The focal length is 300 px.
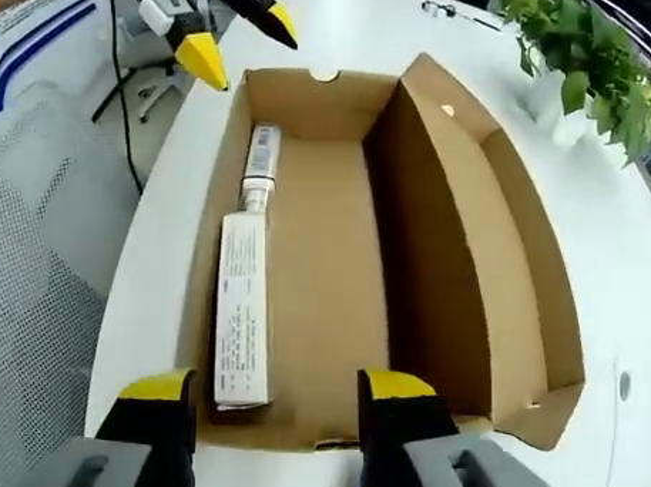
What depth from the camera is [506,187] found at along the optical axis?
291 mm

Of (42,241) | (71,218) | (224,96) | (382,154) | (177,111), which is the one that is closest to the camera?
(42,241)

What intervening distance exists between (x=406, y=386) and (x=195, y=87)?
1.486 ft

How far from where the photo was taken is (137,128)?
54.74 inches

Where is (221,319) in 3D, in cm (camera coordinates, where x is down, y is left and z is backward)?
(4.2, 5.5, -15.2)

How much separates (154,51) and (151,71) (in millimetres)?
476

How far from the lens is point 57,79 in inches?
38.09

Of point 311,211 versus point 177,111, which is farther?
point 177,111

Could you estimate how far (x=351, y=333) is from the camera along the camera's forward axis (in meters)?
0.217

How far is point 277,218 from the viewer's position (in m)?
0.261

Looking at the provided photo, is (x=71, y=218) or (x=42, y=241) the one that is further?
(x=71, y=218)

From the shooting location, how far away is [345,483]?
0.163 m

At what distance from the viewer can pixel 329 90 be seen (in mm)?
267

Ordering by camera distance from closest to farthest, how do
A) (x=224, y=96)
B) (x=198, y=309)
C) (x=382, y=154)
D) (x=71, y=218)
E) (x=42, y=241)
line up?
1. (x=198, y=309)
2. (x=42, y=241)
3. (x=71, y=218)
4. (x=382, y=154)
5. (x=224, y=96)

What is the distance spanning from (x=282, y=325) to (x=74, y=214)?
214mm

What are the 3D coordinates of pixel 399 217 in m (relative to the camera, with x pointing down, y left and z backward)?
(-0.022, -0.064, -0.254)

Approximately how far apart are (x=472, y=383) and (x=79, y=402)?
0.306 m

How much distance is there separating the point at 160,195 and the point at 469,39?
0.900m

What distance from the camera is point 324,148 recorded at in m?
0.312

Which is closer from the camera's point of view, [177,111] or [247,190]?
[247,190]

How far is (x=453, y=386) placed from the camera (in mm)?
152

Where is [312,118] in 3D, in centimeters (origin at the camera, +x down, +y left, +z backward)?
(-13.0, 1.0, -29.4)

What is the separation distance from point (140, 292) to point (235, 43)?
1.642 feet
